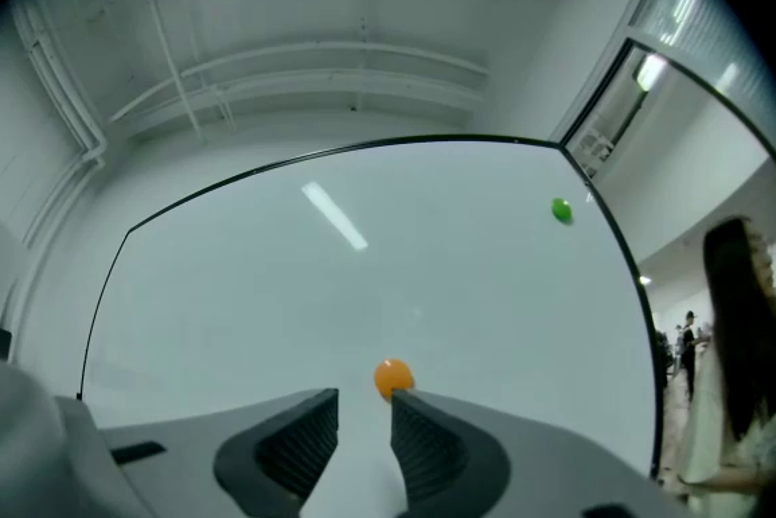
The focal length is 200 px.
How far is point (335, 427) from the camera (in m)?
0.101
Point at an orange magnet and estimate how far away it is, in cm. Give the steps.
Location: (393, 378)
Opposite edges: (375, 387), (407, 367)
Apparent span = sqrt((407 - 375)^2 + (387 - 367)^2) = 38 px
True span: about 3.1 cm
Depth = focal length * true span / apparent span = 200 * 3.1 / 38 = 16.3 cm
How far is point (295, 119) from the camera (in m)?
1.468
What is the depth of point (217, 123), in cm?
147.5
